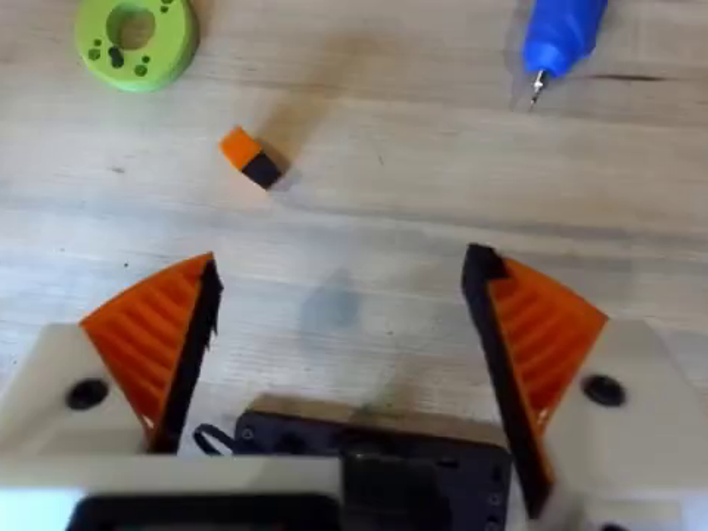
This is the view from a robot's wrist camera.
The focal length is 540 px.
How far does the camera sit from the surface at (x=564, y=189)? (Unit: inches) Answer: 16.6 in
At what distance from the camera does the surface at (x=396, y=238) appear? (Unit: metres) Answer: 0.421 m
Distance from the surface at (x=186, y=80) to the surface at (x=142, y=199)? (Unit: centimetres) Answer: 10.4 cm
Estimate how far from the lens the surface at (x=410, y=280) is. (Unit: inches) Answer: 16.5 in
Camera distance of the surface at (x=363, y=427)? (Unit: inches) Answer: 16.3 in
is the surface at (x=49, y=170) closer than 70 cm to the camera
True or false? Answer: True
